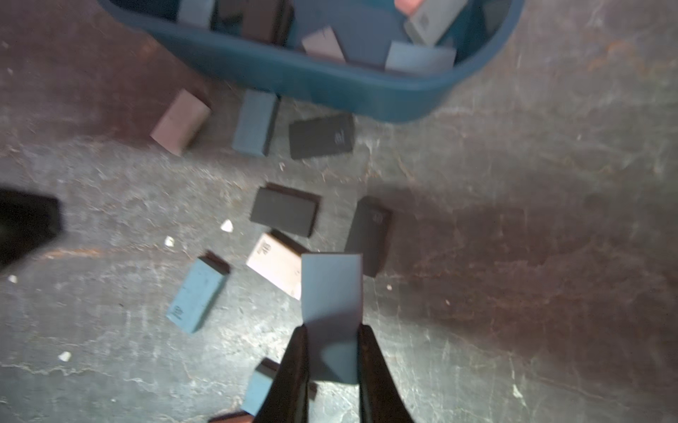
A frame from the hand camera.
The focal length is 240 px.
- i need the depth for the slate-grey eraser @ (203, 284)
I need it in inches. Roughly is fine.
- Roughly 7 in.
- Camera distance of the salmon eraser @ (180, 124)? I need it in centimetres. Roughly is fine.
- 19 cm.
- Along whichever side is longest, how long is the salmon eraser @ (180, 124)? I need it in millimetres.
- 44 mm, roughly.
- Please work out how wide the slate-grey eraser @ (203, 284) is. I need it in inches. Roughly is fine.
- My estimate is 1 in.
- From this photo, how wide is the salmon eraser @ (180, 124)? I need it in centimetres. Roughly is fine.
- Just about 3 cm.
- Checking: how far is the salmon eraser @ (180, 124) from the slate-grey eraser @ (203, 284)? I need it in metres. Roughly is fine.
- About 0.12 m.
